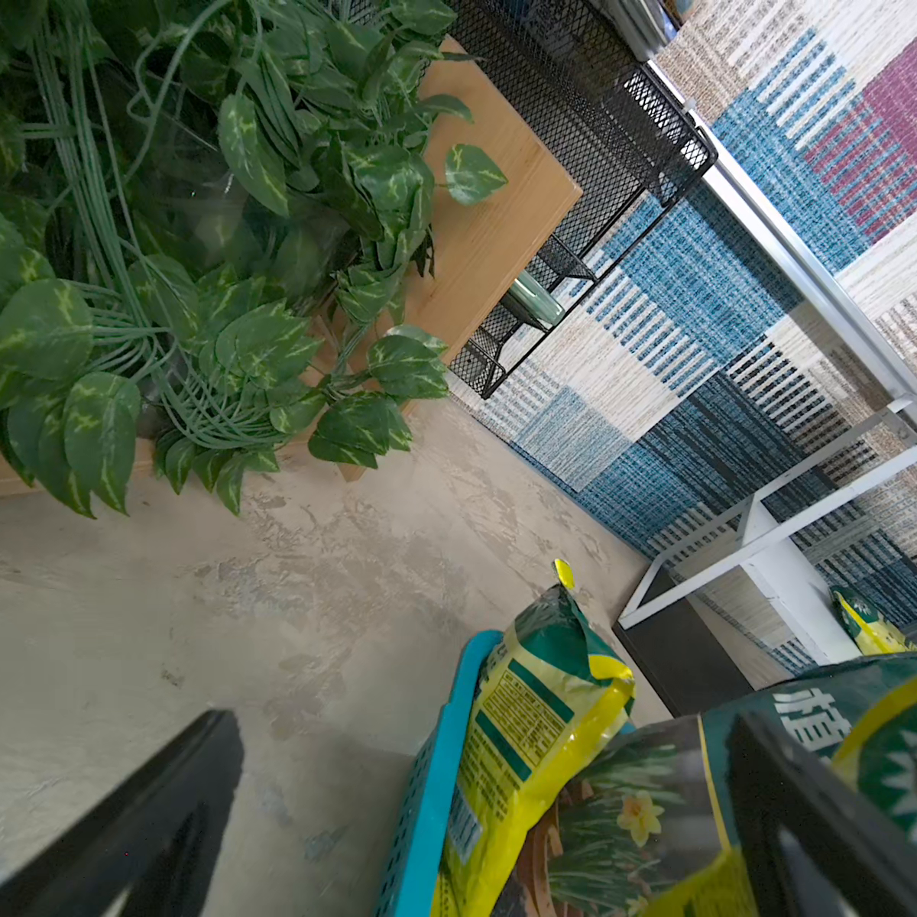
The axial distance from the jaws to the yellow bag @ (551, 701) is 4 inches.
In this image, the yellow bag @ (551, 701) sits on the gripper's right.
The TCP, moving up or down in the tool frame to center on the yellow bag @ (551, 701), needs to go 5 inches down.
